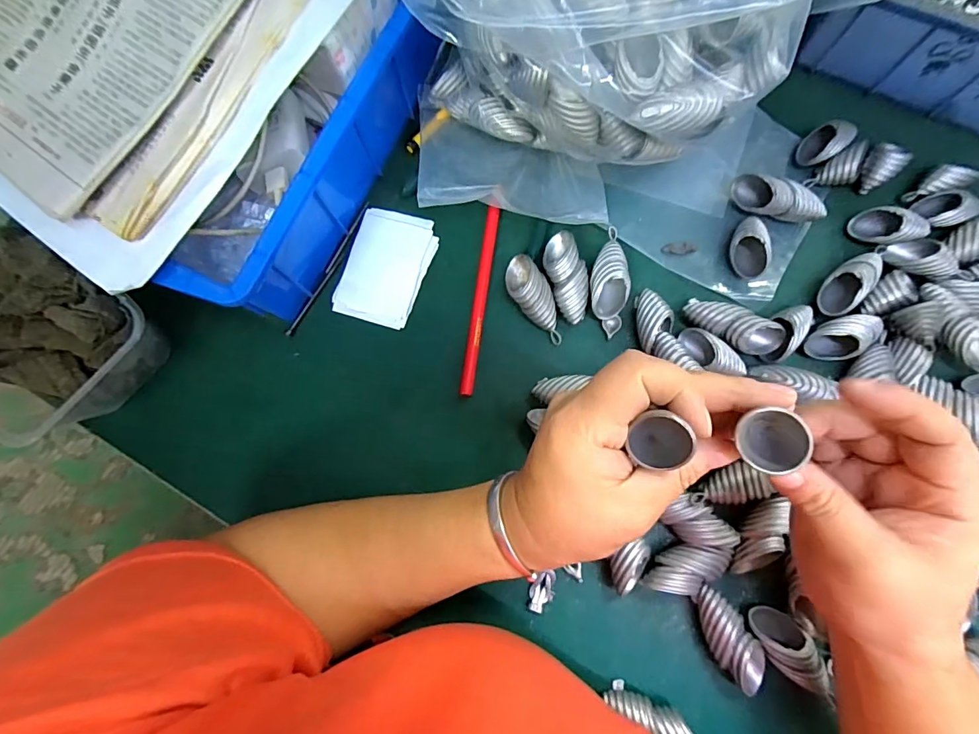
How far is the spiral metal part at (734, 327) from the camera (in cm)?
31.4
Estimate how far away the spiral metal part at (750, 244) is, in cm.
32.7
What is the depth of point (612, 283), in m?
0.312
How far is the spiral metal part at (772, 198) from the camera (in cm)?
33.1
